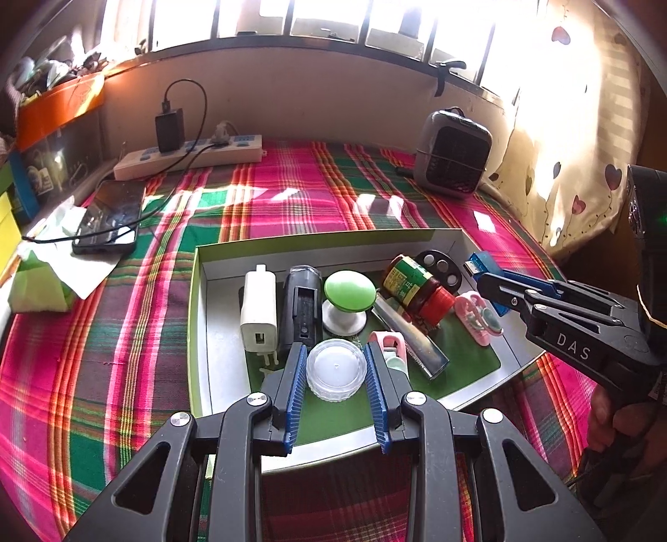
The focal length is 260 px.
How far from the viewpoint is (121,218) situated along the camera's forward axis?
0.659ft

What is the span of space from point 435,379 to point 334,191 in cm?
25.1

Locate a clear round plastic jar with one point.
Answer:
(336, 369)

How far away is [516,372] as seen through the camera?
133 millimetres

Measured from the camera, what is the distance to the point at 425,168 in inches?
13.65

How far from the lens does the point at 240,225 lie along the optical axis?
9.40 inches

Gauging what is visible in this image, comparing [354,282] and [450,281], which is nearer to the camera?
[354,282]

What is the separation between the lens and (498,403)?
151 millimetres

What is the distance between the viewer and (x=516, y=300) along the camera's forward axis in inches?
5.20

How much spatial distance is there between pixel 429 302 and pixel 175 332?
0.596 ft

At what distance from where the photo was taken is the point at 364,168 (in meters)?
0.39

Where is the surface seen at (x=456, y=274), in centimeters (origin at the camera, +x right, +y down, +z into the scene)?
(10.6, -0.7, 20.3)

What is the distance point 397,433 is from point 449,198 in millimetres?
399

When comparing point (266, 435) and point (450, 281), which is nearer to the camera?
point (266, 435)

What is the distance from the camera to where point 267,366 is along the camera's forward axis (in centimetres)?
14.9

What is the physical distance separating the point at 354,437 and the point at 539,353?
162 mm

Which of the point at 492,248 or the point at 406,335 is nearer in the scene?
the point at 406,335

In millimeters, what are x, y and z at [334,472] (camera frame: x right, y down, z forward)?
(1, 105, 114)
